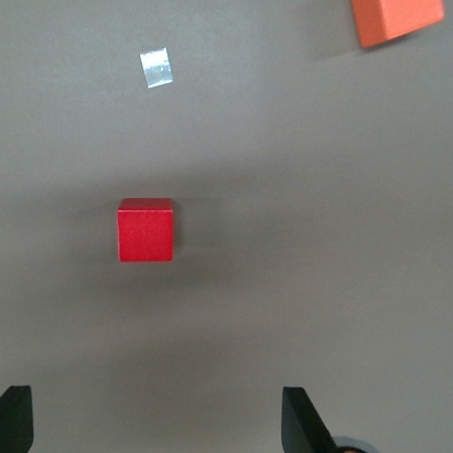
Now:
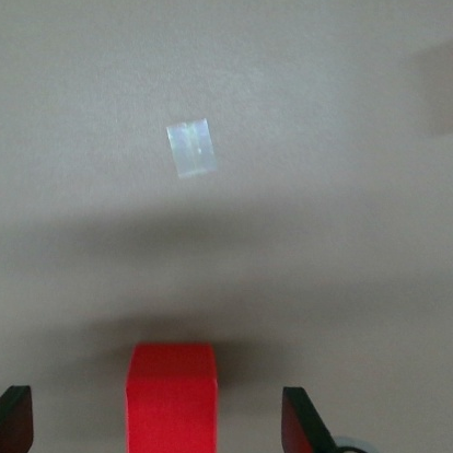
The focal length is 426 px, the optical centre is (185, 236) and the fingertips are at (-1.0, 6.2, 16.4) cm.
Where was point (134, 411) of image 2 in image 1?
[122, 228]
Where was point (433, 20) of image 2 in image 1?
out of view
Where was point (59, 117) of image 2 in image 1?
[69, 45]
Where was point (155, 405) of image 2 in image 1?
[136, 224]
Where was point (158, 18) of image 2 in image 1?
out of view
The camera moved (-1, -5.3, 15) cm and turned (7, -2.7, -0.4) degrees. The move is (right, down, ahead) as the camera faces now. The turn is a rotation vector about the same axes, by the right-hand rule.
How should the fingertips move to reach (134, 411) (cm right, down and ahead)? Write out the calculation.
In image 1: (122, 228)
Lens distortion: small
Without the rotation = (122, 228) rotated by (-7, 2.7, 0.4) degrees = (142, 280)
Disparity in y = 280 - 411 = -131 px
Pixels from centre = 280 - 236 = 44 px
Depth = (focal length * move down - pixels from centre * move ahead) / disparity = (426 * (-5.3) - 44 * 15) / (-131) = (-2257.8 - 660) / (-131) = -2917.8 / (-131) = 22.3 cm
Right of the camera = (x - centre x) * depth / focal length = (134 - 185) * 22.3 / 426 = -2.7 cm
Down from the camera = (y - centre y) * depth / focal length = (411 - 236) * 22.3 / 426 = 9.2 cm
From the fingertips = (right, down, depth) - fingertips = (-2.7, 9.2, 22.3) - (-1.0, 6.2, 16.4) = (-1.7, 3.0, 5.9) cm
If I closed now, would that point be between the fingertips? no
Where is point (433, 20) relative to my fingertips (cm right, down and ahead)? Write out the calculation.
In image 1: out of view, so can't triangulate
Depth by eye ~ 24.1 cm
Right of the camera ~ 14.3 cm
Down from the camera ~ -12.4 cm
From the fingertips = (right, down, depth) - fingertips = (14.3, -12.4, 24.1) - (-1.0, 6.2, 16.4) = (15.3, -18.6, 7.7) cm
If I closed now, would that point be between the fingertips? no
